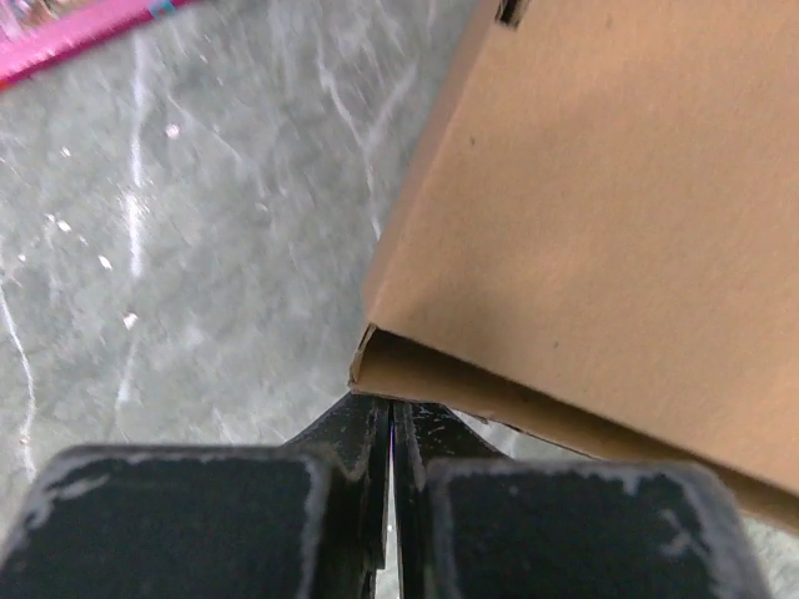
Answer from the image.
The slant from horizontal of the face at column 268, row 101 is 0 degrees.
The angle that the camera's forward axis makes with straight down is 12 degrees.
